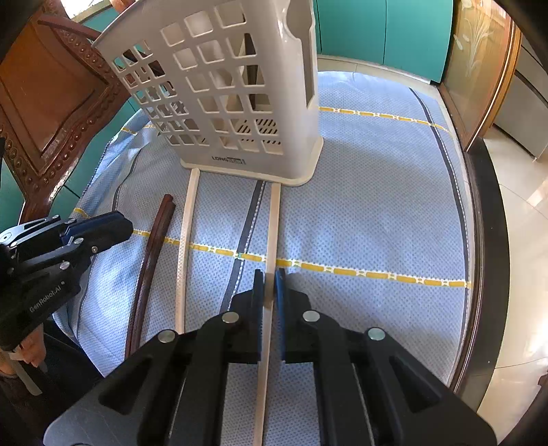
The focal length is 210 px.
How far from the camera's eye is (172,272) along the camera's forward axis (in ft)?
0.45

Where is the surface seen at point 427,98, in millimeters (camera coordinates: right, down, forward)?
(184, -147, 163)

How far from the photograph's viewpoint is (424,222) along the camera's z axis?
0.12m

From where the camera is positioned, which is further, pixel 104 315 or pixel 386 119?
pixel 386 119

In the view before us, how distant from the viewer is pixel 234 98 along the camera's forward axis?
0.332 ft

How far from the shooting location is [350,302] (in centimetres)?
10.8

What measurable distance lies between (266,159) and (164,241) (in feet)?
0.33

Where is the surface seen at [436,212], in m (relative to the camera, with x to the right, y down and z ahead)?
(0.117, -0.007, 0.115)

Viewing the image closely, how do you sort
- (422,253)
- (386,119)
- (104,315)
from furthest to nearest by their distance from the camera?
(386,119) > (104,315) > (422,253)

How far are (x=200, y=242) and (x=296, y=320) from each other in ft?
0.30

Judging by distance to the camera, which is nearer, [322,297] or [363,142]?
[322,297]

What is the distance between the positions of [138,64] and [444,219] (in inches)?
8.97

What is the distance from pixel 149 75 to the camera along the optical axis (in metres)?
0.09

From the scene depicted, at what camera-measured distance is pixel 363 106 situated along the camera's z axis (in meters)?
0.17

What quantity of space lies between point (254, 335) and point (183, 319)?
0.244ft

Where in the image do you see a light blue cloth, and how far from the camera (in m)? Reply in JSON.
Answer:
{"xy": [376, 206], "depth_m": 0.129}

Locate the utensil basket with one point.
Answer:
(239, 103)

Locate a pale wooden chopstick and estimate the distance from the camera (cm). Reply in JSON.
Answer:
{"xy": [273, 233], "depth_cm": 13.6}

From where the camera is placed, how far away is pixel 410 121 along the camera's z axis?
153 millimetres

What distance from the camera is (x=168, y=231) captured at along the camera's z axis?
0.507 ft
